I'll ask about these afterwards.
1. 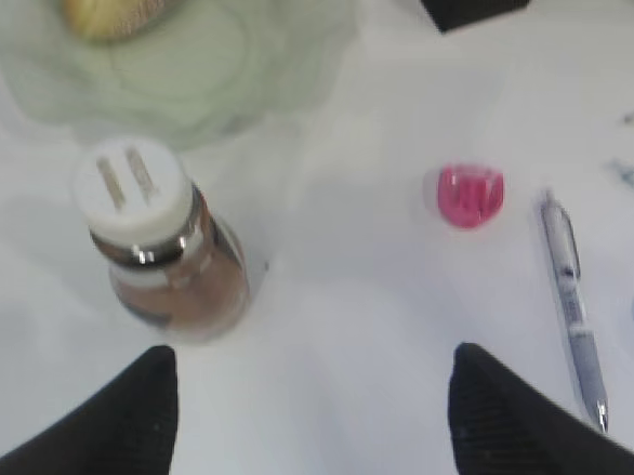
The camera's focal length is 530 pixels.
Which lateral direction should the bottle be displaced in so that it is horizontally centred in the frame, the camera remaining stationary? right
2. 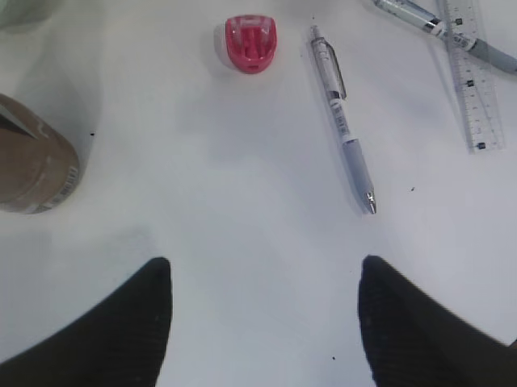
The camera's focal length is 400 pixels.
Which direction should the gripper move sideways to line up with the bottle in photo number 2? left
